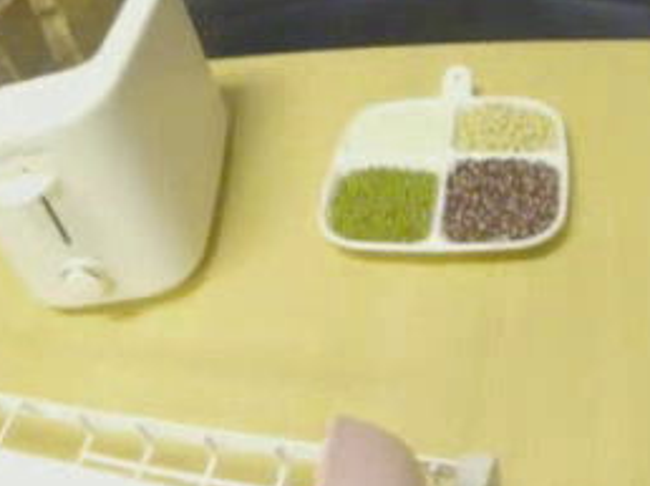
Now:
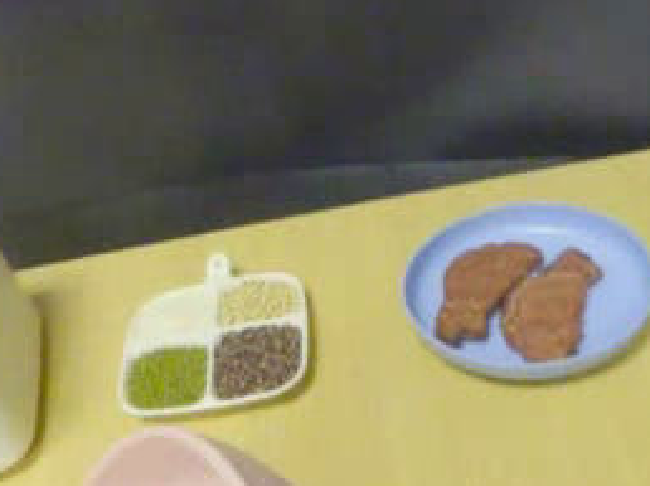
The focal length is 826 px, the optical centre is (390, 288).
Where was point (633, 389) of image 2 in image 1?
out of view
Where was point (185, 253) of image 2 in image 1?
[416, 62]
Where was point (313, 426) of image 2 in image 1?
[565, 295]
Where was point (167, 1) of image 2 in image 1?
out of view
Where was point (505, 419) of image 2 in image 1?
out of view
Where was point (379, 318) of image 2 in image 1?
out of view
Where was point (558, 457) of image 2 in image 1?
out of view
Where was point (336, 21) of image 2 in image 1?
out of view
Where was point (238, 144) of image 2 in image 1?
out of view
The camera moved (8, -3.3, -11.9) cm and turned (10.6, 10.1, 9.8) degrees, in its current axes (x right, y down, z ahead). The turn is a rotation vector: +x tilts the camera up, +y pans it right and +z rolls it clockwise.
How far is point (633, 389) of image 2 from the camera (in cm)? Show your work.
In image 1: out of view, so can't triangulate
Depth by eye ≈ 56.1 cm
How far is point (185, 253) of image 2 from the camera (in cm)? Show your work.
In image 1: (416, 62)
Lens distortion: too large to triangulate
Depth by eye ≈ 79.8 cm
